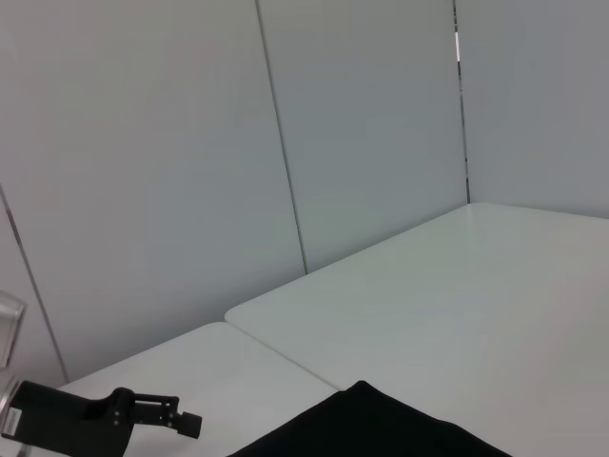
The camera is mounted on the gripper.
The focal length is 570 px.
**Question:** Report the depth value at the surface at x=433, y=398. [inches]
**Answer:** 22.7 inches.

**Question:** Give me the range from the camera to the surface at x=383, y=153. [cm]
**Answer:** 99.2 centimeters.

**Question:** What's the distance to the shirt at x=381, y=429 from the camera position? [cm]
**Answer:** 54.1 centimeters.

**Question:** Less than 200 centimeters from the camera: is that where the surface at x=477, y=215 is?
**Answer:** Yes.

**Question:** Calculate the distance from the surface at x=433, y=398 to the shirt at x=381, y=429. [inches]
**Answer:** 2.8 inches.

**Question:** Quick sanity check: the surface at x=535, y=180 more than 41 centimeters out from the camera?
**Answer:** Yes.

